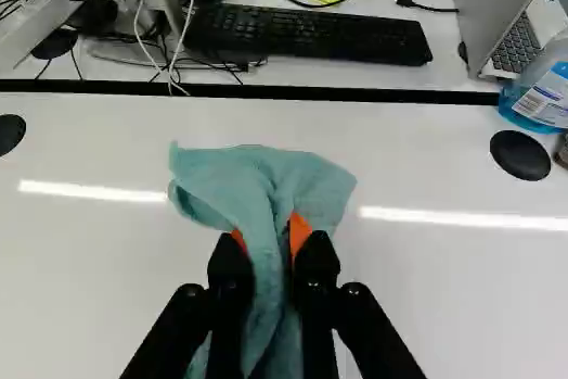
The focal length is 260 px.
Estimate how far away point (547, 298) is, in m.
0.304
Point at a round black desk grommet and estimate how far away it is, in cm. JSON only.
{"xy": [518, 153], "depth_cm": 39.4}
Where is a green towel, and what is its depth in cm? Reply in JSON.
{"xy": [246, 188], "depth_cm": 14.9}
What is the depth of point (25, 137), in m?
0.413
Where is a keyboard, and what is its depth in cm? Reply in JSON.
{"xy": [220, 28], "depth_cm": 47.2}
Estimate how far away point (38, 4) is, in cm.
47.5
